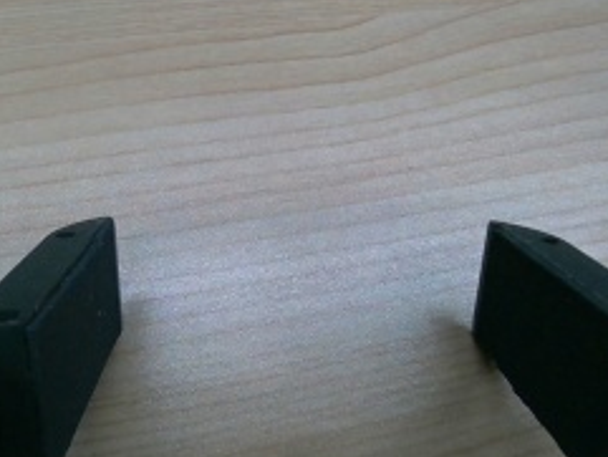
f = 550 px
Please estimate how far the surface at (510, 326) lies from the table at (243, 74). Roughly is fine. ~3in
